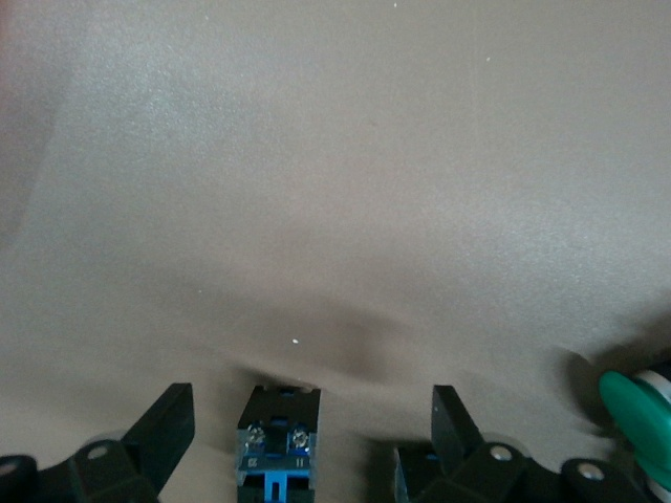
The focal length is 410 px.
distance from camera to point <505, 356>, in meters? 0.175 m or so.
Where along the depth axis is point <259, 267>, counting from the camera, in meters? Maybe 0.170 m.
Distance of point <90, 320> from the lens, in meters? Somewhere near 0.175 m.
Determine the distance from point <72, 141> to point <273, 264>. [meters] About 0.095 m apart.
Point <27, 112> — depth, in meters? The camera is 0.162 m from point <27, 112>.
Please give distance of point <259, 267> from point <505, 356>. [meters] That's roughly 0.113 m.
Tell me the distance from the viewpoint to point <184, 64>. [meters] Point <184, 64> sits about 0.158 m away.
